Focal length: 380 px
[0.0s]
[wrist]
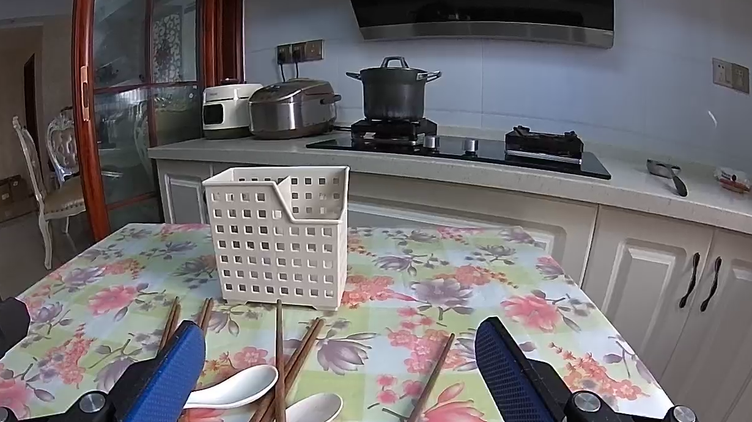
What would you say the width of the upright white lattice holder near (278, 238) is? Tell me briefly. It measures about 0.15 metres.
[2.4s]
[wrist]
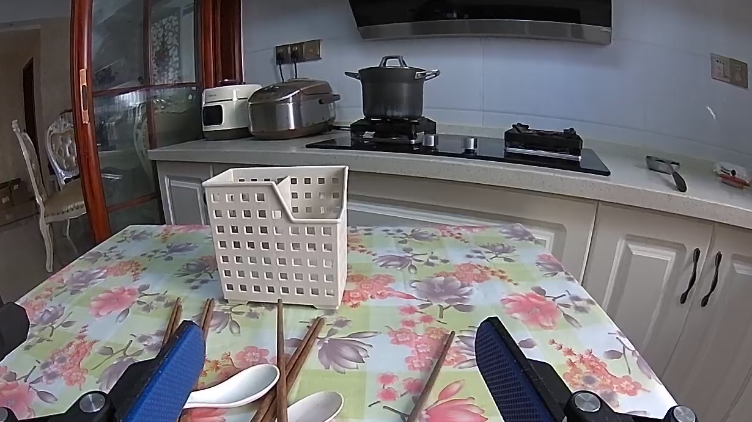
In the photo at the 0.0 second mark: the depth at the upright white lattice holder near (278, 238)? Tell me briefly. Looks like 0.39 metres.
